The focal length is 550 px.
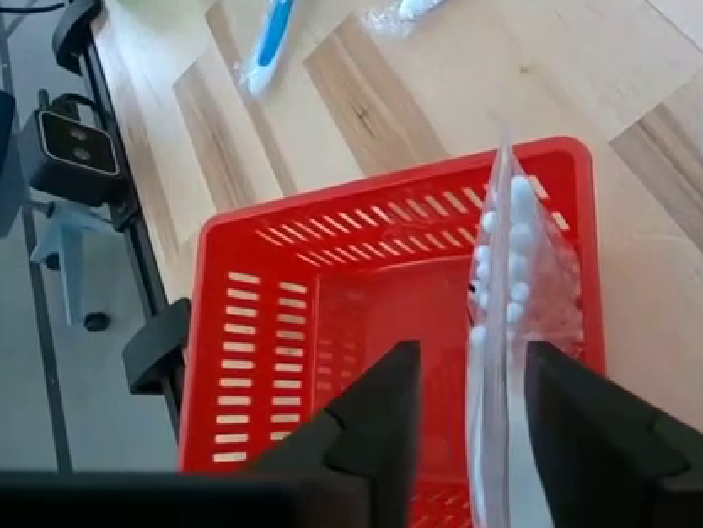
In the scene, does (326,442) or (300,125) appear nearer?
(326,442)

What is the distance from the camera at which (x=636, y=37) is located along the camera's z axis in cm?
19.2

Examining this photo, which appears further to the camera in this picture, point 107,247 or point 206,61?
point 107,247

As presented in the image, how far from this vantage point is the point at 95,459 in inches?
68.67

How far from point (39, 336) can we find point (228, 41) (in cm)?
208.3

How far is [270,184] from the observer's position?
0.967 ft

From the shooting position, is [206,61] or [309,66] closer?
[309,66]

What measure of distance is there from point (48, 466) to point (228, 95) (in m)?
1.935

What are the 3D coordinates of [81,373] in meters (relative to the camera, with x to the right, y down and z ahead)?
(-0.869, 0.358, 1.898)

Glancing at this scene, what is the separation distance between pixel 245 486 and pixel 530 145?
0.442ft

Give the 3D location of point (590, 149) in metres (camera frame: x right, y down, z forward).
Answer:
(0.089, -0.043, 0.194)

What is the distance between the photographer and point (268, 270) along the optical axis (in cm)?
24.0

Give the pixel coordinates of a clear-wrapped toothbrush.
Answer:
(509, 316)

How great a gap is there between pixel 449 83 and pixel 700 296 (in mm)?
137

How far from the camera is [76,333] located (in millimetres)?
1976

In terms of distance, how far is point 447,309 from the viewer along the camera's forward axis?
21.6cm

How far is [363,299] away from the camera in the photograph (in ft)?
0.793

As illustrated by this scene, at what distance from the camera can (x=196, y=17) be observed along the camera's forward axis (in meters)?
0.374
